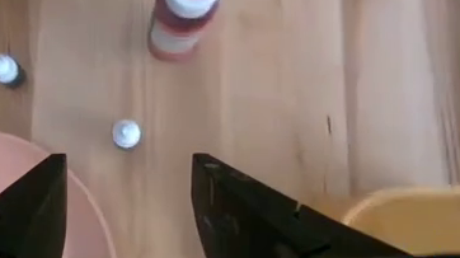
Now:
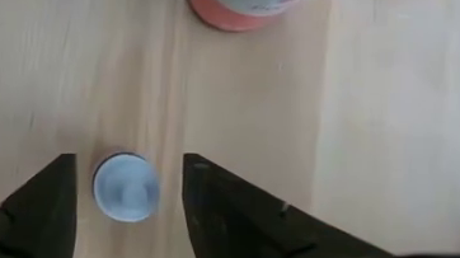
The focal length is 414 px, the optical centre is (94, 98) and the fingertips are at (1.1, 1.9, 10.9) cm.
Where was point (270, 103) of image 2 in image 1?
[196, 94]
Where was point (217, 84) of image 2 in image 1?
[169, 87]
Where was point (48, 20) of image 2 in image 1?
[83, 66]
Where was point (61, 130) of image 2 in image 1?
[95, 117]
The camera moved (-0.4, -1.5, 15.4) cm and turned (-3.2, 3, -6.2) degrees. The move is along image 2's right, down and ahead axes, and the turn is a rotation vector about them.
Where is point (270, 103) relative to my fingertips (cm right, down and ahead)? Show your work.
Match in image 1: (196, 94)
Lens distortion: small
Corrected for the turn = (196, 94) rotated by (3.2, -3, 6.2) degrees = (175, 81)
Parallax in x = 175 - 270 = -95 px
Pixels from centre = 175 - 94 = 81 px
Depth = (focal length * move right - pixels from centre * move ahead) / parallax = (414 * (-0.4) - 81 * 15.4) / (-95) = (-165.6 - 1247.4) / (-95) = -1413 / (-95) = 14.9 cm
Right of the camera = (x - centre x) * depth / focal length = (270 - 94) * 14.9 / 414 = 6.3 cm
Down from the camera = (y - centre y) * depth / focal length = (103 - 98) * 14.9 / 414 = 0.2 cm
From the fingertips = (right, down, depth) - fingertips = (6.3, 0.2, 14.9) - (1.1, 1.9, 10.9) = (5.2, -1.7, 4.0) cm
Between the fingers? no
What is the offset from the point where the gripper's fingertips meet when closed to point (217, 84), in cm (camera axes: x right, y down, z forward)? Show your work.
Match in image 1: (169, 87)
Lens distortion: small
Corrected for the turn = (169, 87) rotated by (3.2, -3, 6.2) degrees = (149, 71)
Parallax in x = 149 - 217 = -68 px
Pixels from centre = 149 - 94 = 55 px
Depth = (focal length * move right - pixels from centre * move ahead) / parallax = (414 * (-0.4) - 55 * 15.4) / (-68) = (-165.6 - 847) / (-68) = -1012.6 / (-68) = 14.9 cm
Right of the camera = (x - centre x) * depth / focal length = (217 - 94) * 14.9 / 414 = 4.4 cm
Down from the camera = (y - centre y) * depth / focal length = (84 - 98) * 14.9 / 414 = -0.5 cm
From the fingertips = (right, down, depth) - fingertips = (4.4, -0.5, 14.9) - (1.1, 1.9, 10.9) = (3.3, -2.4, 4.0) cm
Between the fingers? no
